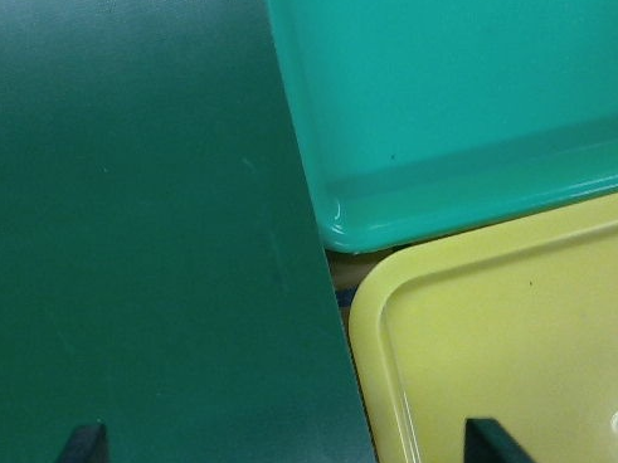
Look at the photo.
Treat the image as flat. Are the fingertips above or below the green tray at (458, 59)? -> Below
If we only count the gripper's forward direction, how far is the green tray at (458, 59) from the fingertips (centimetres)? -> 13.5 cm
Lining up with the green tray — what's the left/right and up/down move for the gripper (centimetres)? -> Right: 9.3 cm, up: 12.2 cm
